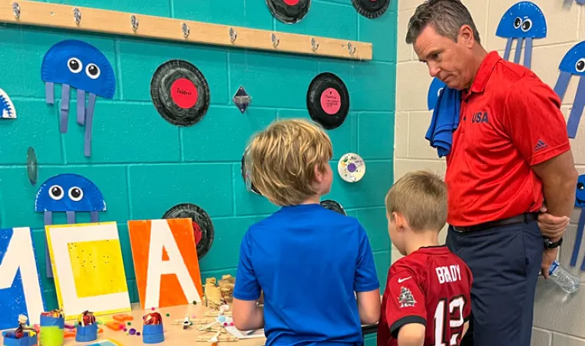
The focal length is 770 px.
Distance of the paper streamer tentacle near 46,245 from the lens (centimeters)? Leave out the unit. 238.1
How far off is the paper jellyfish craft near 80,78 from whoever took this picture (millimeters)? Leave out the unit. 2405
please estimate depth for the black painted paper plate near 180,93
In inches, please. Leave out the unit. 100.7
